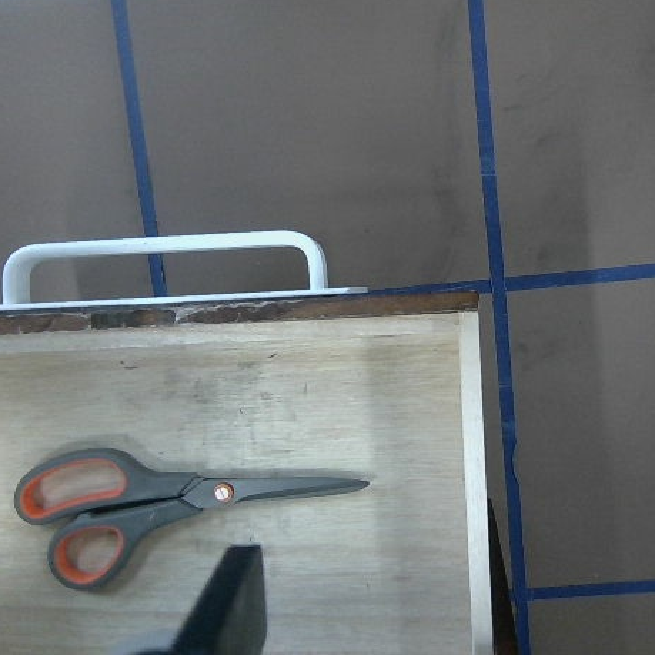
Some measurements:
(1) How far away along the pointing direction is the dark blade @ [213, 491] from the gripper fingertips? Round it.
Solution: The dark blade @ [213, 491] lies ahead of the gripper tips, along the gripper axis, by 21 cm.
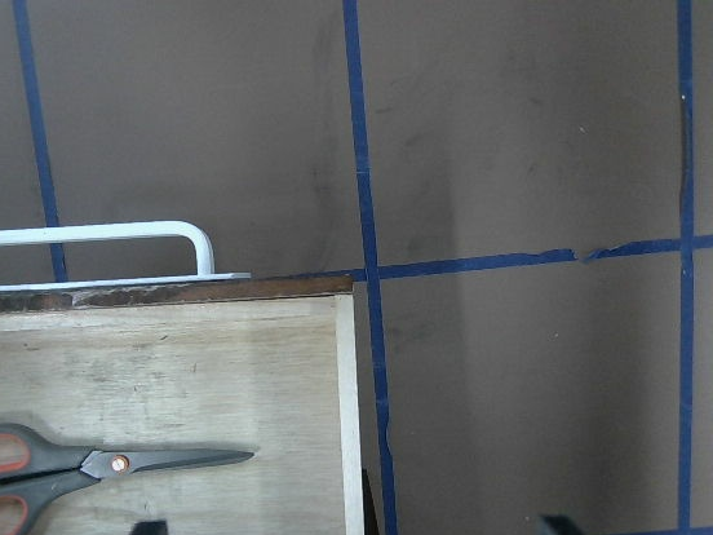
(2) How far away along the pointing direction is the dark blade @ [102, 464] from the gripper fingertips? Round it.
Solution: The dark blade @ [102, 464] lies ahead of the gripper tips, along the gripper axis, by 20 cm.
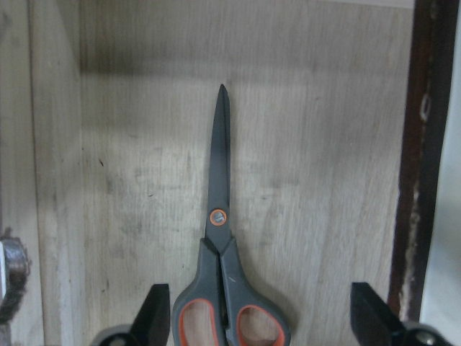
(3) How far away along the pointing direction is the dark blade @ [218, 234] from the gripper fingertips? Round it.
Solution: The dark blade @ [218, 234] lies ahead of the gripper tips, along the gripper axis, by 6 cm.
